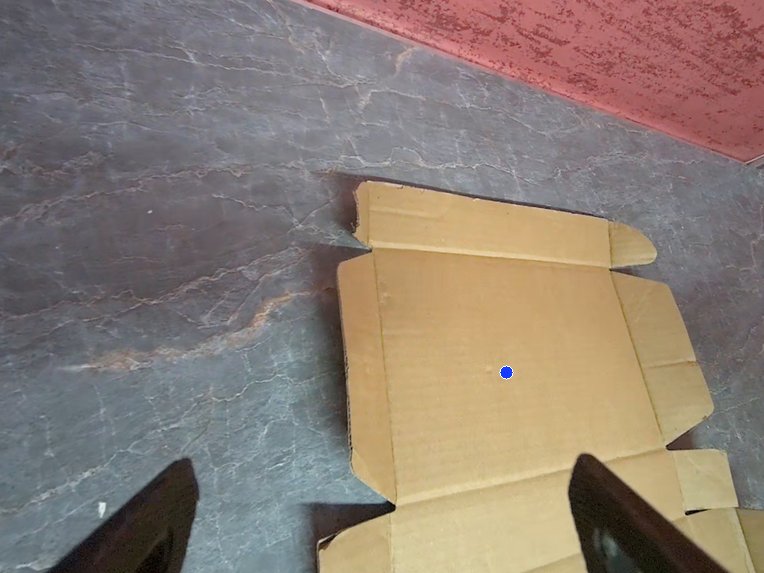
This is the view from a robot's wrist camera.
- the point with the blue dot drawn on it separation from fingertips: 0.23 m
